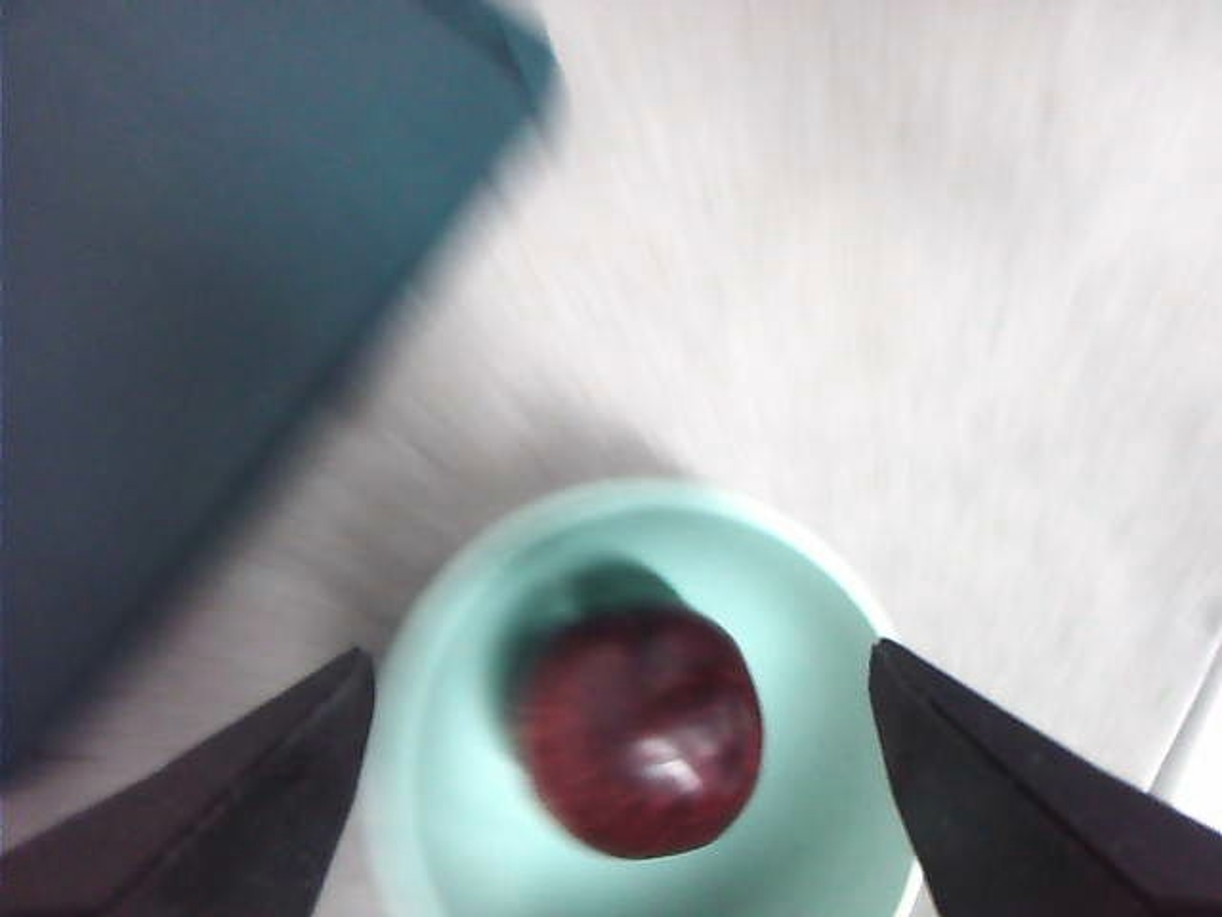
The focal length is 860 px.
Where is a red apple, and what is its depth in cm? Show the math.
Position in the image: (638, 725)
Endpoints: (620, 612), (660, 855)
Span in pixels = √((660 - 620)² + (855 - 612)²) = 246 px
Real span ≈ 5.3 cm
Depth = focal length × real span / span in pixels = 860 × 5.3 / 246 = 18.5 cm
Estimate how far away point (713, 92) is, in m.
0.277
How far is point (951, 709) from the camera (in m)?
0.098
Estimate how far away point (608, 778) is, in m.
0.182
